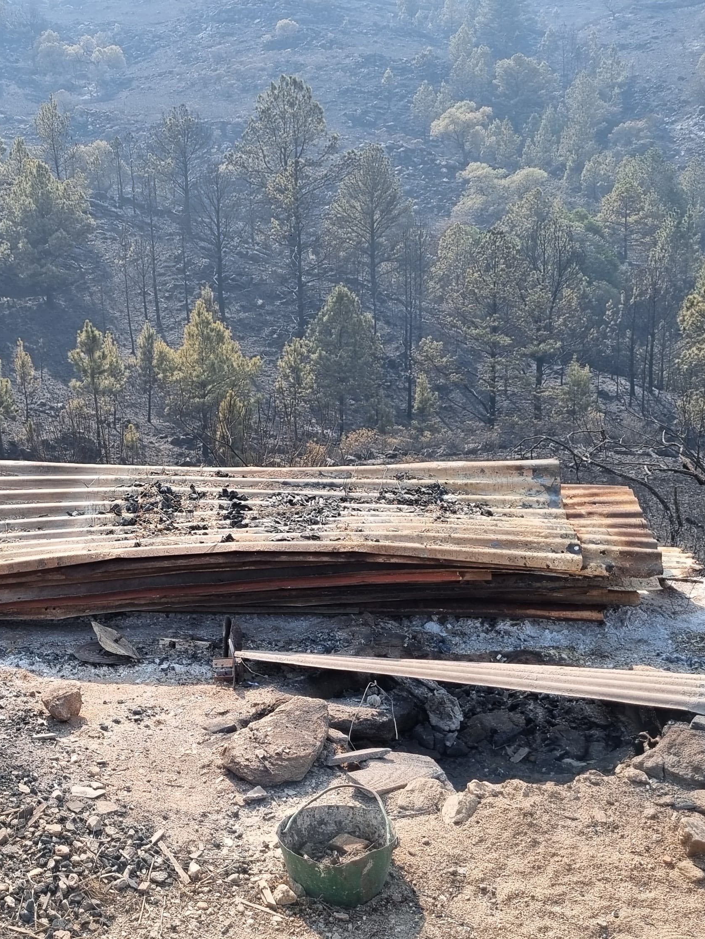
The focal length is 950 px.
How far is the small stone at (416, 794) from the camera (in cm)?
508.6
